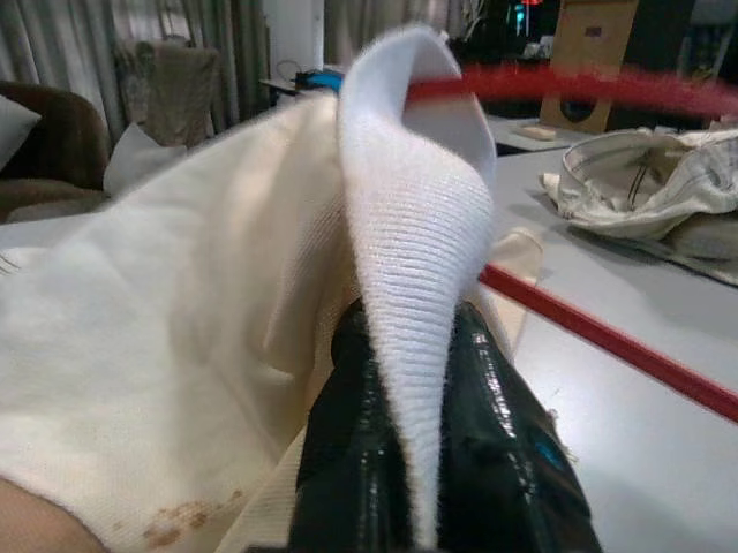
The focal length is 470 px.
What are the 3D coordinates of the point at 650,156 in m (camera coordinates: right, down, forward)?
(0.354, -0.160, 0.594)

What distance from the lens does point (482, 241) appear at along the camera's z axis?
0.253ft

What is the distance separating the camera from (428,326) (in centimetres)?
6.2

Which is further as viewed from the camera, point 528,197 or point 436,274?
point 528,197

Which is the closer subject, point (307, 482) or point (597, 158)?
point (307, 482)

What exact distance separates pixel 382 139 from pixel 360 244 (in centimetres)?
2.6

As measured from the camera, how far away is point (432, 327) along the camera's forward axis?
63mm

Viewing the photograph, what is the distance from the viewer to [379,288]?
0.061 metres

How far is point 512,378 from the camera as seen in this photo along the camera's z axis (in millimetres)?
64

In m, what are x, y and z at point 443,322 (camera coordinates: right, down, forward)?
(0.009, 0.006, 0.064)

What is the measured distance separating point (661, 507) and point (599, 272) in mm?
306

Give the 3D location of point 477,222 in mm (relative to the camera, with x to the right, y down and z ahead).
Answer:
(17, -9, 76)

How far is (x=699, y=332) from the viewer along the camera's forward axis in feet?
1.372

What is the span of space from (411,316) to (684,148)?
632mm

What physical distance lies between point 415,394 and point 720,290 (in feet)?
1.835

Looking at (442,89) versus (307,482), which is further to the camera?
(442,89)

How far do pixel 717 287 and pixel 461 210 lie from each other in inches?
21.50

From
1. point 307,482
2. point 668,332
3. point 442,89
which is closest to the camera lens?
point 307,482

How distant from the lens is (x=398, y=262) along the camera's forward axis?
0.064m

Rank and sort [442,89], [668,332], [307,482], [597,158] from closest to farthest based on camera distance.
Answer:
1. [307,482]
2. [442,89]
3. [668,332]
4. [597,158]

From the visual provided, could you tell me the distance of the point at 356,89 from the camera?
8.7 centimetres

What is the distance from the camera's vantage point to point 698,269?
20.32 inches
